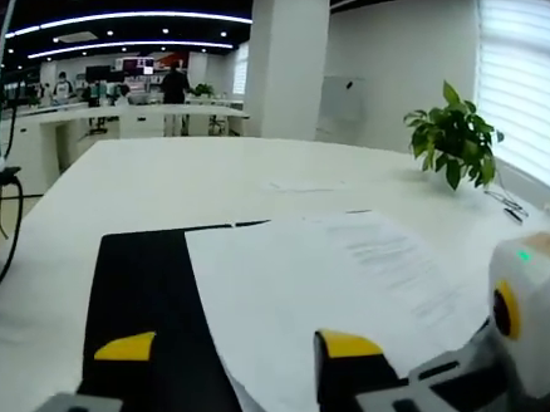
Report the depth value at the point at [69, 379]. 0.12 m
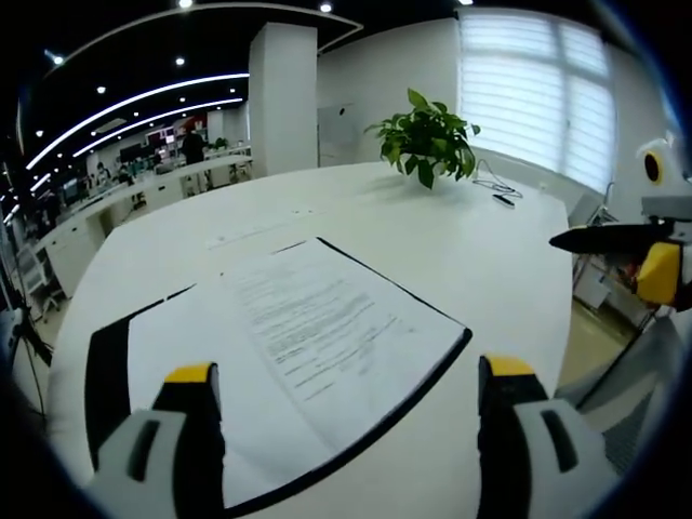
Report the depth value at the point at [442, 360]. 0.20 m
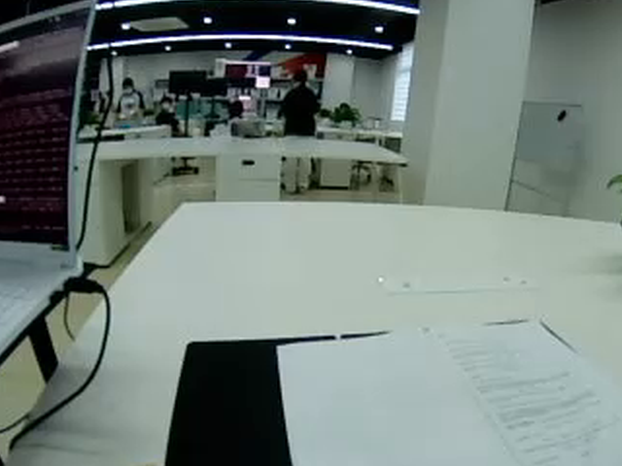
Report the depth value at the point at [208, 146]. 2.70 m
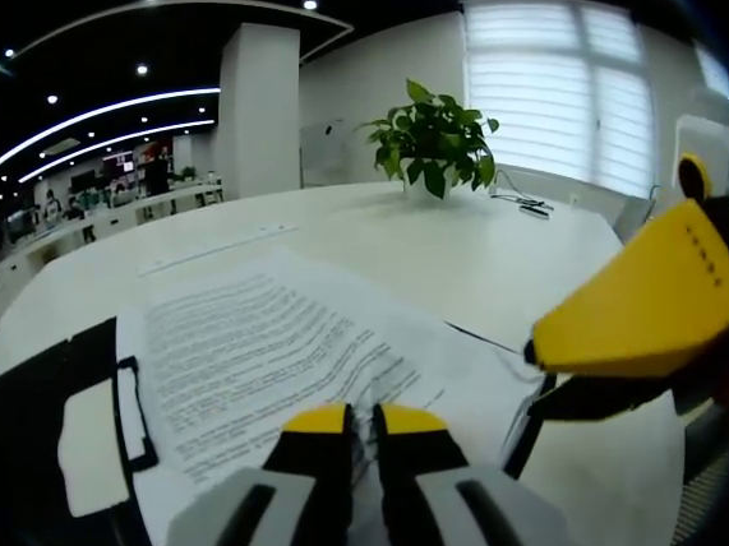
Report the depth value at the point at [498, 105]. 1.75 m
